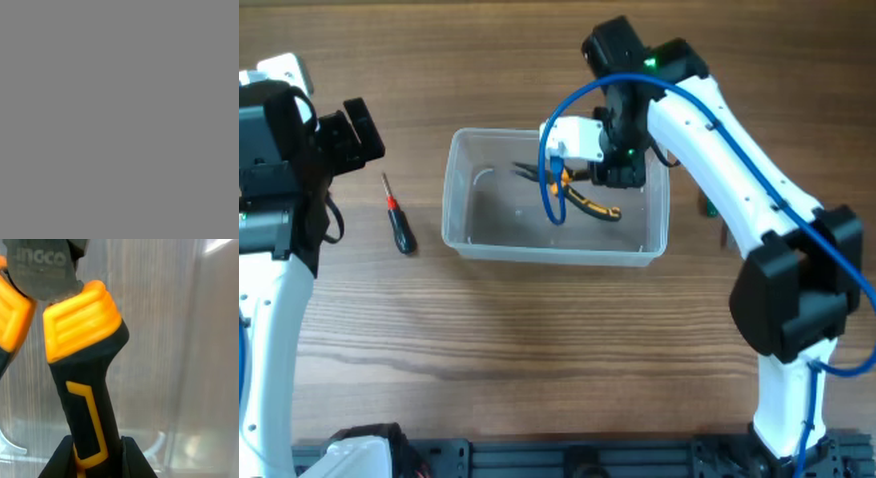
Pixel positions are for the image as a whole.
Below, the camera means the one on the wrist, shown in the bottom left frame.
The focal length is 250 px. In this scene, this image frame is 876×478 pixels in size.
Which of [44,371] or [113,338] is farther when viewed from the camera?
[44,371]

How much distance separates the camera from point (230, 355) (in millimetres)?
209

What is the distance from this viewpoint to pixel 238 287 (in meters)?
0.198

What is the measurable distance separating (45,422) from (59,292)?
16.9 centimetres

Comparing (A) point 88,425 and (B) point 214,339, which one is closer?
(A) point 88,425

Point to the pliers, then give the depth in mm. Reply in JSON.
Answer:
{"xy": [79, 374], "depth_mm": 67}

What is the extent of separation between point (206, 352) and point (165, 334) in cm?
3.7

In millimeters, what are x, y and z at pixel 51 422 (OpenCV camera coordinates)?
(-58, 55, 210)

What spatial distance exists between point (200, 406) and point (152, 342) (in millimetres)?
69

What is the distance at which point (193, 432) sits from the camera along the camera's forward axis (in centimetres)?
22.3

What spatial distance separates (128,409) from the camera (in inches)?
8.38

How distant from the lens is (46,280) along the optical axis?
63 millimetres

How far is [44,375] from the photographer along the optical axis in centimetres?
20.0

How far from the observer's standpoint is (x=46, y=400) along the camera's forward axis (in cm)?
20.5

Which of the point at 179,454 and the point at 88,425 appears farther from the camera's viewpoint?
the point at 179,454

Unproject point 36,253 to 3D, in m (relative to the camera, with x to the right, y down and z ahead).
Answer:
(-0.021, -0.026, 0.060)

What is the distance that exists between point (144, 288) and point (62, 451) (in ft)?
0.477

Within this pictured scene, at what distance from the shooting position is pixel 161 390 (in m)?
0.211
